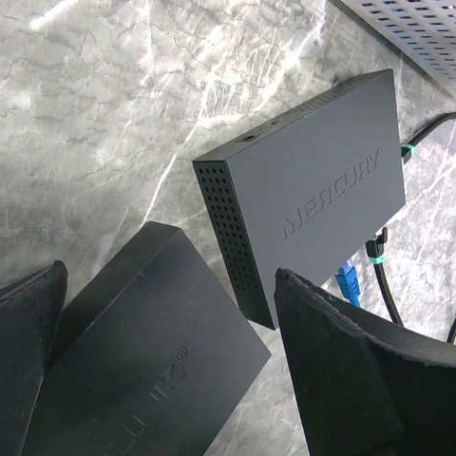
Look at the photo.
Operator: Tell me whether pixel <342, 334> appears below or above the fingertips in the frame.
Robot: Pixel <342, 334> appears below the fingertips in the frame.
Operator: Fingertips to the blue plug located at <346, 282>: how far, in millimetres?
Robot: Estimated at 162 millimetres.
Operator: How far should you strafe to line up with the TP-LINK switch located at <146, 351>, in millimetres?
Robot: 9 millimetres left.
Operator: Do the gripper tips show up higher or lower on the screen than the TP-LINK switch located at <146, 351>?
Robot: The gripper tips are higher in the 2D image.
